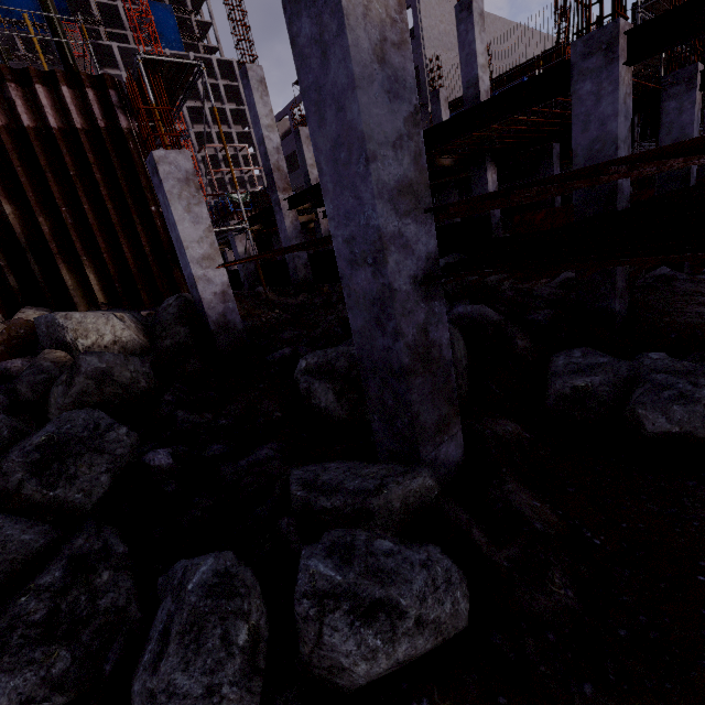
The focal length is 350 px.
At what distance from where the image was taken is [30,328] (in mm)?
7281

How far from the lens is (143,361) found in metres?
5.23

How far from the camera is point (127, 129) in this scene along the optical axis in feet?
30.7

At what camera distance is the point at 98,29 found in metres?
57.0

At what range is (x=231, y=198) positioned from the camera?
35.0m

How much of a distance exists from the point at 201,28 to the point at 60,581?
9615cm

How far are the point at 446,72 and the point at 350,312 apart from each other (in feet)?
118

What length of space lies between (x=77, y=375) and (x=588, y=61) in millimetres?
8334

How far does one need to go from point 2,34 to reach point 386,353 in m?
80.2

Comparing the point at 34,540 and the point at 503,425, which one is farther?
the point at 503,425

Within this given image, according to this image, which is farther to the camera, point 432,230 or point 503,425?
point 503,425

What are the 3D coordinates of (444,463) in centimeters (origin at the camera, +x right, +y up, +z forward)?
(87, -104, 332)

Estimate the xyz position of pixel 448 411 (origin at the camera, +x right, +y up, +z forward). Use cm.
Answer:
(90, -55, 328)

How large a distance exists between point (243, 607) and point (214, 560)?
1.04 feet

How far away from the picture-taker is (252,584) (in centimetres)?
201

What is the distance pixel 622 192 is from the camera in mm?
5508

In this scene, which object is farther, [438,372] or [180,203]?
[180,203]

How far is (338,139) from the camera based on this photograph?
100 inches

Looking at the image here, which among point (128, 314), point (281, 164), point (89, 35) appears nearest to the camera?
point (128, 314)

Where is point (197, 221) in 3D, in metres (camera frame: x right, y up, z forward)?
(-2.80, 2.36, 6.37)

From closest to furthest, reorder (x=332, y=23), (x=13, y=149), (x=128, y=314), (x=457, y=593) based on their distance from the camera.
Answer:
(x=457, y=593) → (x=332, y=23) → (x=128, y=314) → (x=13, y=149)

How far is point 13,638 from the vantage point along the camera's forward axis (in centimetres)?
209

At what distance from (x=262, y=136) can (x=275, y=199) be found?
6.61 ft
